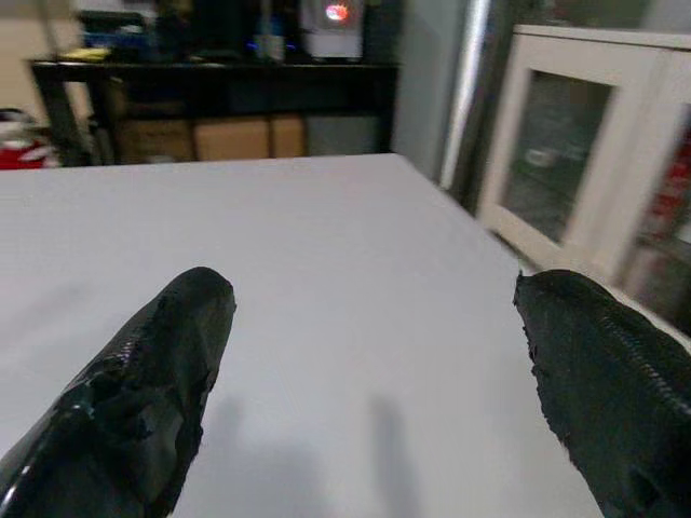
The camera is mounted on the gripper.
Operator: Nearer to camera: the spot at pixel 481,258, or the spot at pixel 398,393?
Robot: The spot at pixel 398,393.
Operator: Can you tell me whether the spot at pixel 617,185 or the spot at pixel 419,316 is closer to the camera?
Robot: The spot at pixel 419,316.
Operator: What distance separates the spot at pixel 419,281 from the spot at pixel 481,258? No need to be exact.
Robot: About 69 millimetres.
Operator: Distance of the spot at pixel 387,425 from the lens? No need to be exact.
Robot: About 232 millimetres.
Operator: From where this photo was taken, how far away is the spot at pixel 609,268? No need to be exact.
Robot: About 730 millimetres.
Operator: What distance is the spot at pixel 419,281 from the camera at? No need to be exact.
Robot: About 348 millimetres.
